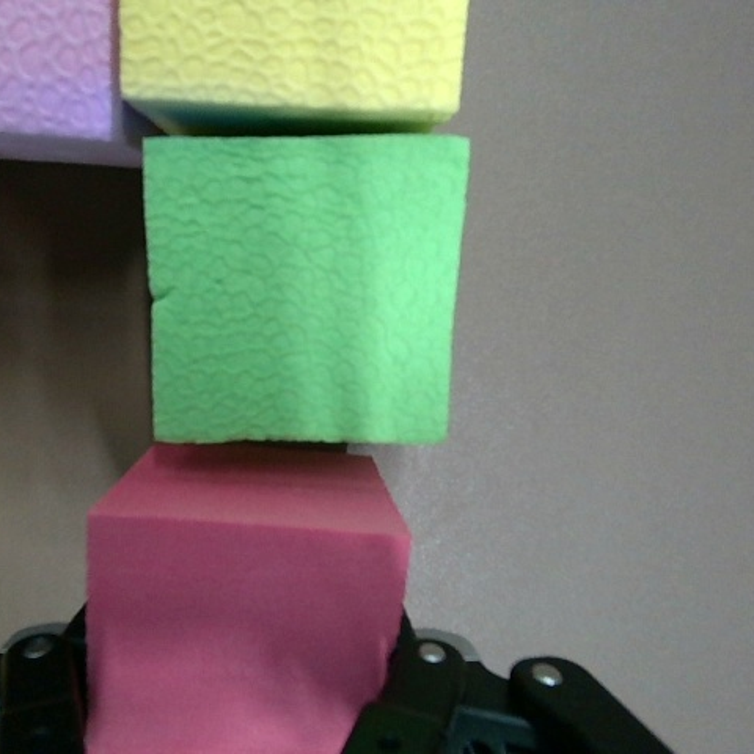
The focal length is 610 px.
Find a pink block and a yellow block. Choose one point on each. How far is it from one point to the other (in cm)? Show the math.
Pink block: at (247, 564), depth ≈ 11.0 cm
Yellow block: at (209, 66), depth ≈ 10.4 cm
Difference in the image plane ≈ 8.7 cm
Depth difference = 11.0 - 10.4 = 0.6 cm
Distance = √(difference in the image plane² + depth difference²) = √(8.7² + 0.6²) = 8.7 cm
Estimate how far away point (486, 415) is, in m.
0.181
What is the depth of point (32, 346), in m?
0.178
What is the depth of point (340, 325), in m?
0.116
